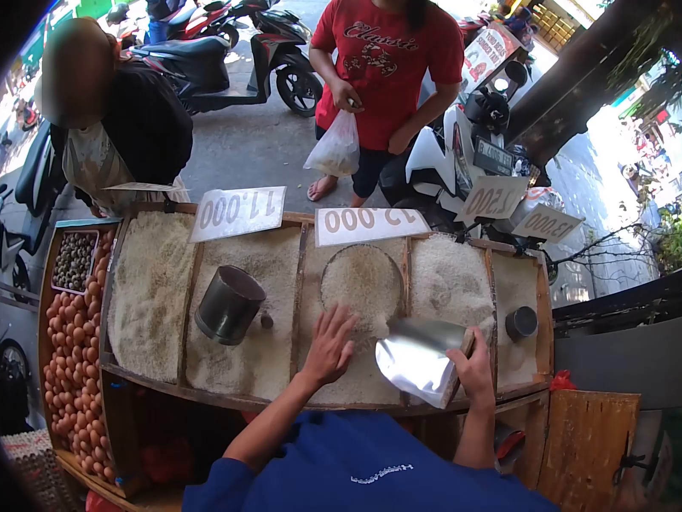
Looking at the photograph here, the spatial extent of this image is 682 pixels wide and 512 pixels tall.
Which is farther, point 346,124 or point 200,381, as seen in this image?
point 346,124

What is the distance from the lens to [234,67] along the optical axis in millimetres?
1987

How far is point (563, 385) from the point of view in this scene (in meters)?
0.55

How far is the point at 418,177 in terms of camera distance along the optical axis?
1.20 metres

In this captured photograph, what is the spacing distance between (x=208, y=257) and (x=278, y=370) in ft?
1.19

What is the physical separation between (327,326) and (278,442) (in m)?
0.24

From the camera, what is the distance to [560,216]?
1.863 ft

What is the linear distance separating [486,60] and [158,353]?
8.043 feet

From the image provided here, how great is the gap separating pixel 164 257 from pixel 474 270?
35.14 inches

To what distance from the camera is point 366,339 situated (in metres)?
0.54

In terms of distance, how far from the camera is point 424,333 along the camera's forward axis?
1.539ft

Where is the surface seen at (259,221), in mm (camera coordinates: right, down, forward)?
(-161, -69, 498)

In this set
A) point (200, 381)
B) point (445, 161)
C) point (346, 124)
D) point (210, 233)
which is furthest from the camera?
point (445, 161)

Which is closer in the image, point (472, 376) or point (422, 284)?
point (472, 376)

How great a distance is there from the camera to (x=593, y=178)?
100.53 inches

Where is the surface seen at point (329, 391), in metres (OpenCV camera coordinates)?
(-0.037, 0.356, 0.628)

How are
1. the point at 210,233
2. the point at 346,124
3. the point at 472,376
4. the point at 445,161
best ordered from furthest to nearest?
the point at 445,161, the point at 346,124, the point at 210,233, the point at 472,376

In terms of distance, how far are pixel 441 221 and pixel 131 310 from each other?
4.620 ft

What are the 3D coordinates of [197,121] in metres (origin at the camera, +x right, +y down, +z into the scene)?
(-1.203, -1.111, 1.731)

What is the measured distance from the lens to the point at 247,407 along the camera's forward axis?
522mm

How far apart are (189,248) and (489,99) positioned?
1.18 metres

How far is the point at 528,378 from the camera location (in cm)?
68.8

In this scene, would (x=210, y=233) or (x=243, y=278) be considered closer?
(x=210, y=233)
